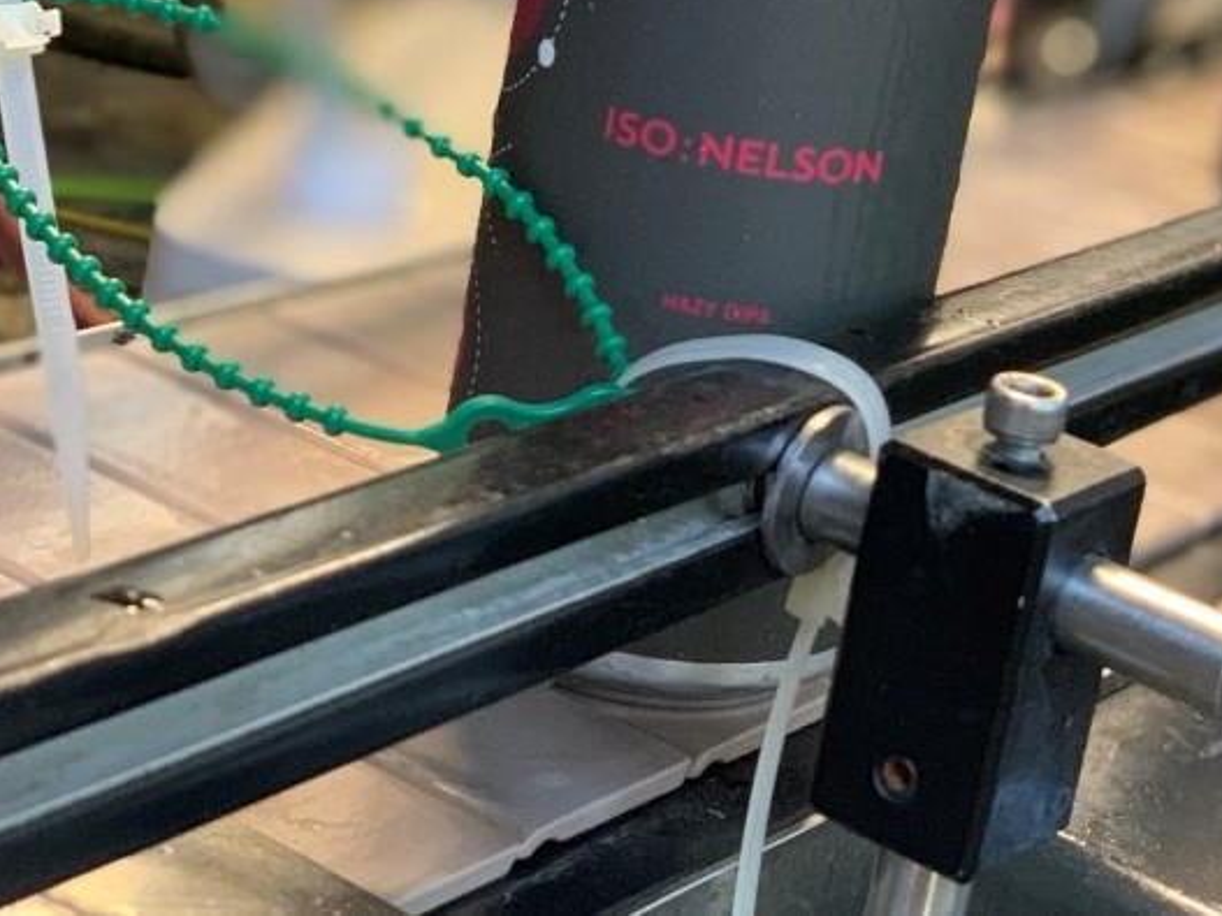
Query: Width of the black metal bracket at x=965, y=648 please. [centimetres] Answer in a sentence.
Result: That'd be about 2.9 cm.
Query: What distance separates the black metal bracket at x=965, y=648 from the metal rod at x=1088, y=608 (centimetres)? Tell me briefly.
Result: roughly 1.5 cm
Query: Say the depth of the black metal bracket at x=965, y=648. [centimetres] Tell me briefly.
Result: Looks like 44.9 cm.
